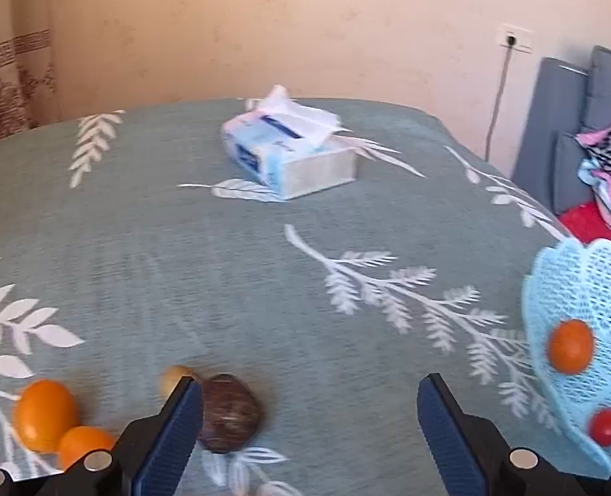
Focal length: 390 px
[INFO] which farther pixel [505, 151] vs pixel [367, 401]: pixel [505, 151]
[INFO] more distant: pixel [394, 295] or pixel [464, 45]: pixel [464, 45]
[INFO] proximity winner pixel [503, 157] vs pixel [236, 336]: pixel [236, 336]
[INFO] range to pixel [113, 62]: 92.4cm
